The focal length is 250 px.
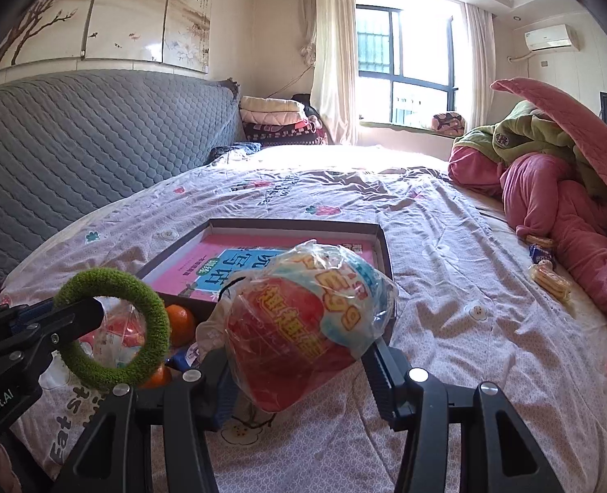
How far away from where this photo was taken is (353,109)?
236.3 centimetres

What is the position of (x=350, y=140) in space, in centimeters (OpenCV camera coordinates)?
(49.6, -115.0, 251.0)

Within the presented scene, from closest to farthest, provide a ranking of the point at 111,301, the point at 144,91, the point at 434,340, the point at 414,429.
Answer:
1. the point at 414,429
2. the point at 434,340
3. the point at 111,301
4. the point at 144,91

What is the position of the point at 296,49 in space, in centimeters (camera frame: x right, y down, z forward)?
(-8.0, -224.6, 220.5)

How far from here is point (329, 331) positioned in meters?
0.08

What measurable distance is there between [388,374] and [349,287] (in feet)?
0.11

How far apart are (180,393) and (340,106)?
2.80 m

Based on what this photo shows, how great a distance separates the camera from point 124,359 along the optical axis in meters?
0.15

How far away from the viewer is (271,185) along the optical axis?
689mm

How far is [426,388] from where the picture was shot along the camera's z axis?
0.06 m

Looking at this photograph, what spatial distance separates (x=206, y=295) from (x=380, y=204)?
0.44 metres

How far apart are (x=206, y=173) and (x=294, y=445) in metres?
0.90

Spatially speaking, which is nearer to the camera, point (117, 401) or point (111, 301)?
point (117, 401)

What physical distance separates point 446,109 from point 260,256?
149.49 inches

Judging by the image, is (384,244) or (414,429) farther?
(384,244)

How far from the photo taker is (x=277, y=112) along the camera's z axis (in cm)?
177.9

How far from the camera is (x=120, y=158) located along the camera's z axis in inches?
28.51

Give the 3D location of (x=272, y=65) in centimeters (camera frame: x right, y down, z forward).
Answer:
(-35.7, -208.2, 231.6)

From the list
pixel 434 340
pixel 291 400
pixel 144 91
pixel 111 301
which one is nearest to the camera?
pixel 291 400

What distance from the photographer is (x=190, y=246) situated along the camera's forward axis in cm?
38.6

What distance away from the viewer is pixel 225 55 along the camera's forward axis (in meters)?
1.73

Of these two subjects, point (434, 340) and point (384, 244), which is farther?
point (384, 244)

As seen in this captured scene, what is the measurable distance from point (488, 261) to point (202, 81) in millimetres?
1790
